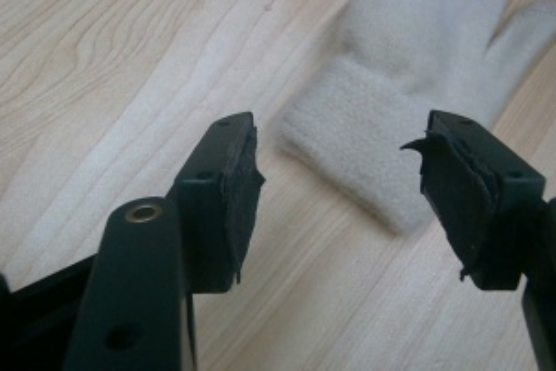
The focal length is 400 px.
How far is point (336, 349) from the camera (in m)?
0.153
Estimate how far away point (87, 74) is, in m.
0.181
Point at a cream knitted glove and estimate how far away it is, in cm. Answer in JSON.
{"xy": [422, 59], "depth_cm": 18.0}
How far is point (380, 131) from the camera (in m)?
0.172
